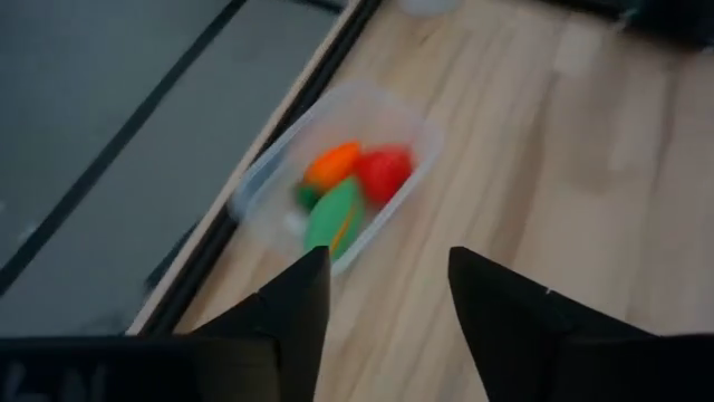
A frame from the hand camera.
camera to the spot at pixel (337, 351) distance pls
about 13 inches
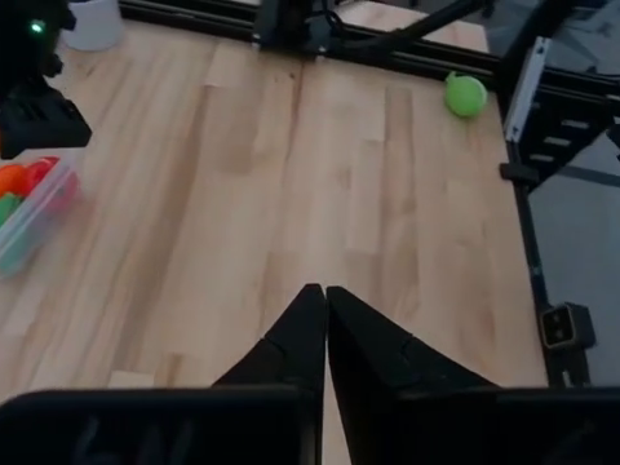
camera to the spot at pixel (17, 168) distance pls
about 18 inches
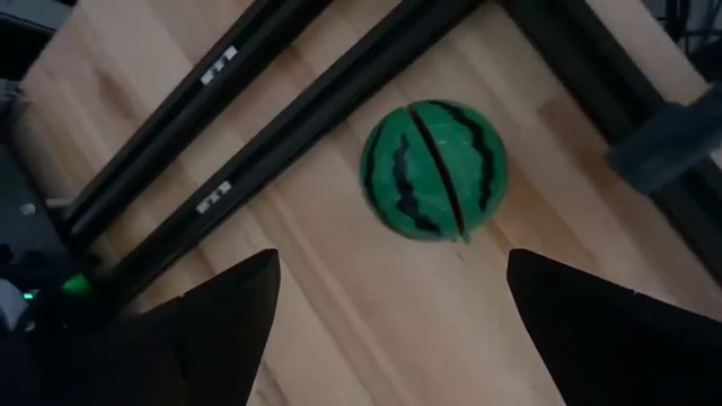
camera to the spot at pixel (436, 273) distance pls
about 8 inches
